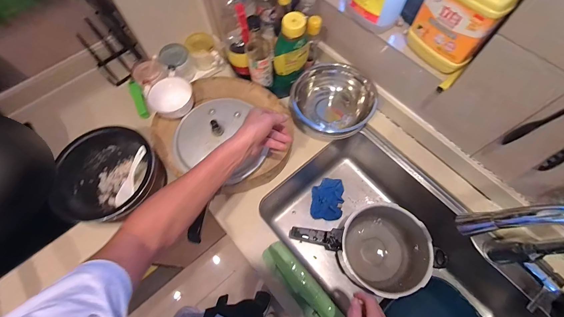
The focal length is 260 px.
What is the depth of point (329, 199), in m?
0.877
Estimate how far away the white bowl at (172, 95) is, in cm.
69.3
